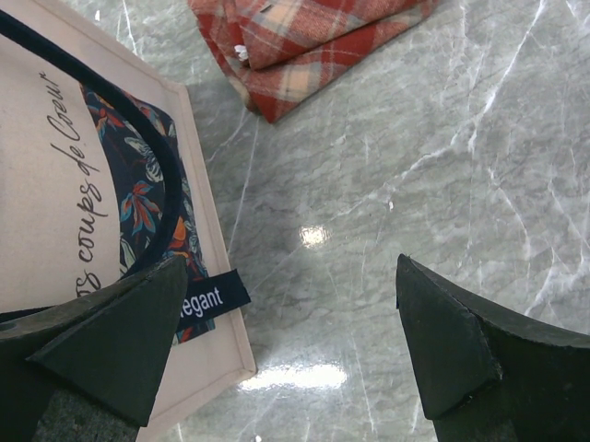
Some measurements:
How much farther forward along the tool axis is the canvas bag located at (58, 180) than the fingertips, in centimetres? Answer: 6.8cm
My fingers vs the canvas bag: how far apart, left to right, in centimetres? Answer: left 13.7cm
